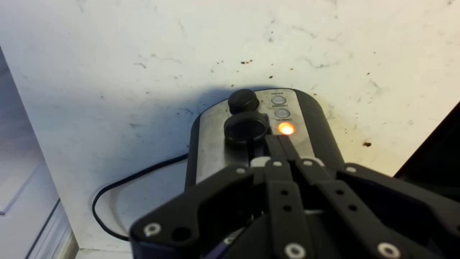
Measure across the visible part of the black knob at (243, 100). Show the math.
True size ≈ 2.7 cm
Opposite edges: (228, 103), (256, 98)
Apparent size = √((256 - 228)² + (103 - 98)²) = 28 px
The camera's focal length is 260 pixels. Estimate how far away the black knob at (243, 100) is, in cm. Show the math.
Distance = focal length × true size / apparent size = 260 × 2.7 / 28 = 25.1 cm
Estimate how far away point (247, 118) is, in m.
0.217
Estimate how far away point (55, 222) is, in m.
0.530
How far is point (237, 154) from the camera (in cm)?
20.9
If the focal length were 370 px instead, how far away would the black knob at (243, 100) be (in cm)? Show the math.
Distance = focal length × true size / apparent size = 370 × 2.7 / 28 = 35.7 cm
